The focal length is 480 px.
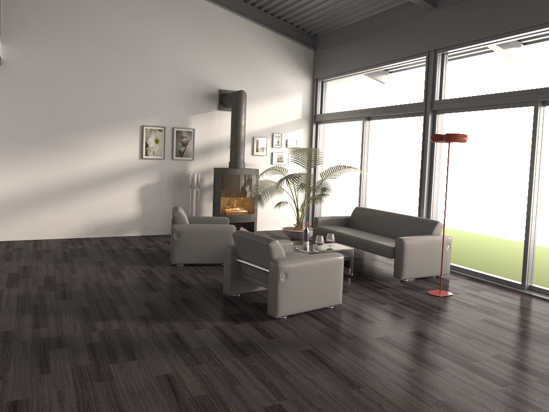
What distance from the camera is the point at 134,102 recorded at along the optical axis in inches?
320

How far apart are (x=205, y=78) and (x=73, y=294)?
16.4 ft

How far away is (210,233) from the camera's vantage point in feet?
20.4

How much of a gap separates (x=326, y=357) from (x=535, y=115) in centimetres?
387

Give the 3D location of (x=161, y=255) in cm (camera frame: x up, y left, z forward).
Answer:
(-97, 163, 682)

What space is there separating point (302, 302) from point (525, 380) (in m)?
1.87

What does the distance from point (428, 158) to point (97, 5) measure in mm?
5787

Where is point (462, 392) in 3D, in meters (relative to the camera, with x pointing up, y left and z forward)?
(-1.32, -1.21, 3.05)

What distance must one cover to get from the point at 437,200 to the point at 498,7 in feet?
8.86

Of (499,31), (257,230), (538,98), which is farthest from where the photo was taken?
(257,230)

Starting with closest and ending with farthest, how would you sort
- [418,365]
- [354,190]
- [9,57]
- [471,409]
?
[471,409]
[418,365]
[9,57]
[354,190]

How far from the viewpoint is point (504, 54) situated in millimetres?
7543

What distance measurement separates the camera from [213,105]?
8.77 metres

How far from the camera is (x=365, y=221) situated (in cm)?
738

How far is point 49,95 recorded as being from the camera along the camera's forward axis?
7.54 meters

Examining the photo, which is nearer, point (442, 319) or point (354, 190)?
point (442, 319)

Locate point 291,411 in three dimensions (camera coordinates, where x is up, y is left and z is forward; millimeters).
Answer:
(-1294, -101, 2752)

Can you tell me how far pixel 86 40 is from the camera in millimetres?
7722

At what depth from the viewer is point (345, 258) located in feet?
19.5

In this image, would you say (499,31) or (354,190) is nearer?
(499,31)

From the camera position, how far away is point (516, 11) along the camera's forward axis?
18.3 feet

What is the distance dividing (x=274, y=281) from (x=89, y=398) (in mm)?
1845

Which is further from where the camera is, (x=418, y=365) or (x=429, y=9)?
(x=429, y=9)
